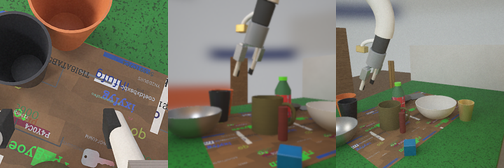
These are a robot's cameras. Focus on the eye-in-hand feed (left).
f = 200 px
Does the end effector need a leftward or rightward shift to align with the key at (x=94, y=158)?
right
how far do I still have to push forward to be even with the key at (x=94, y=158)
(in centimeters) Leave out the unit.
11.2
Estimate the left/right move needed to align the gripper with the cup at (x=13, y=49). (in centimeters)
left: 7.0
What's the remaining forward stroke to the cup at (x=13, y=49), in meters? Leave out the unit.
0.150
